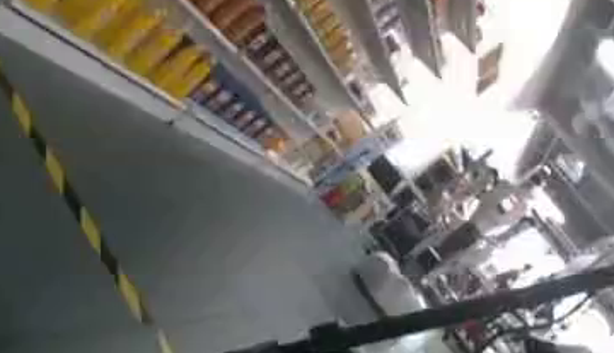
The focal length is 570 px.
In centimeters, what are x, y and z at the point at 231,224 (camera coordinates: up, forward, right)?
(-20.8, 247.5, -31.7)

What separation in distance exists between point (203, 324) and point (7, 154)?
0.64 m

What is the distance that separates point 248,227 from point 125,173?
34.89 inches

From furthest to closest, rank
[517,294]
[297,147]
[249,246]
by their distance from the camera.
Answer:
1. [297,147]
2. [249,246]
3. [517,294]

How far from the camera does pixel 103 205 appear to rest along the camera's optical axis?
5.136 feet

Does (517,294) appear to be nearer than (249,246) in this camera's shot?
Yes

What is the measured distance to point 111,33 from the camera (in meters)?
2.00

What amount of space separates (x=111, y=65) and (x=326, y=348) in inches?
67.23

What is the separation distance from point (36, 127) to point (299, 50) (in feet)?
5.25

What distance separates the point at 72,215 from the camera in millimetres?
1394

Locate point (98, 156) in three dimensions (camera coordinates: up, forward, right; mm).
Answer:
(56, 1755, -605)

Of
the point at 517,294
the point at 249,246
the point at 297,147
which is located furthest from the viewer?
the point at 297,147

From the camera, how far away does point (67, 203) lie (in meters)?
1.41

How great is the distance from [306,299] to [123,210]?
49.21 inches

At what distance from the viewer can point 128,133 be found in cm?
213.8

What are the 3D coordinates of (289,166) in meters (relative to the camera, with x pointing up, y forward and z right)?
(0.068, 4.147, -0.116)

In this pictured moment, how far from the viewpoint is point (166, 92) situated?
242.7cm

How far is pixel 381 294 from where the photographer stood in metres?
4.07

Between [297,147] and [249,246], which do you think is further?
[297,147]

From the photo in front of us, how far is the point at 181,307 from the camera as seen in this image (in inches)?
60.41

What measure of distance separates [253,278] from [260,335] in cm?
38.8

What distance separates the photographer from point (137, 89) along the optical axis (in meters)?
2.30

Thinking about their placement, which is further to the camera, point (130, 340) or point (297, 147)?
point (297, 147)
